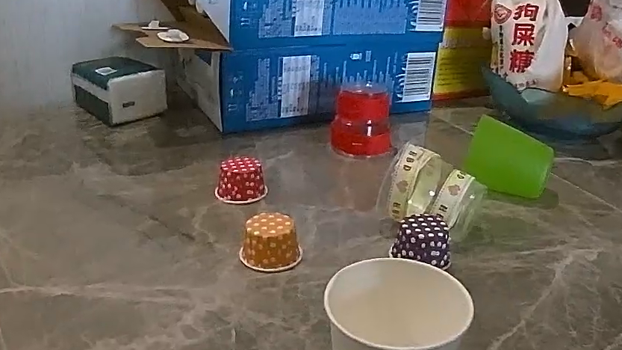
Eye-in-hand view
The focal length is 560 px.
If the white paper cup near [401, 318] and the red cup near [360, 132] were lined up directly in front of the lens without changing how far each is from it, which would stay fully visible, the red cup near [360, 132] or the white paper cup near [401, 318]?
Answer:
The white paper cup.
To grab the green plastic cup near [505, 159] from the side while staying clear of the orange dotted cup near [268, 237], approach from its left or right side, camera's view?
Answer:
Right.
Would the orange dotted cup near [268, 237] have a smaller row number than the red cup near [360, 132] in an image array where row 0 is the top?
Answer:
No.
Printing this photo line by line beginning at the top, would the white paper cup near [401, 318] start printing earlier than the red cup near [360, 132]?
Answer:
No.
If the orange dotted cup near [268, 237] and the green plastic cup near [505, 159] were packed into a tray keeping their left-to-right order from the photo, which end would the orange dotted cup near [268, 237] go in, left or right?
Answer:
Left.
